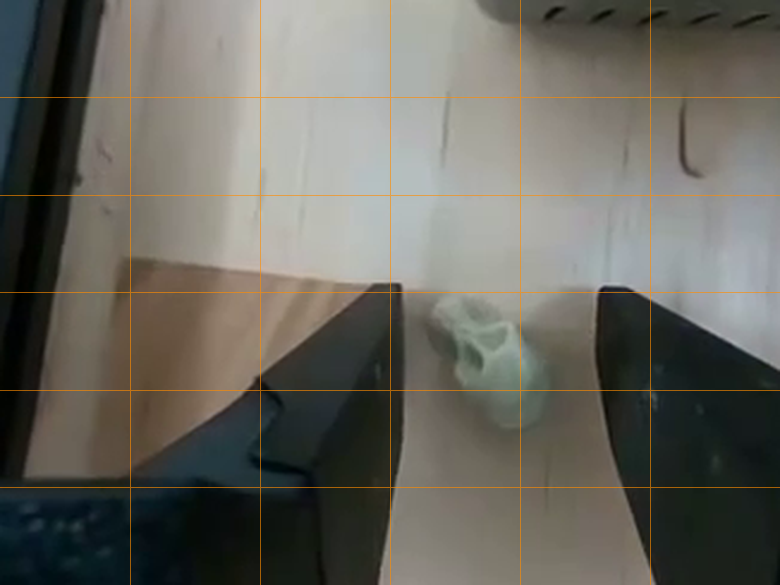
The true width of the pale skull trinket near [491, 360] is 1.1 centimeters.
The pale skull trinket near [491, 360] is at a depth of 11.0 centimeters.
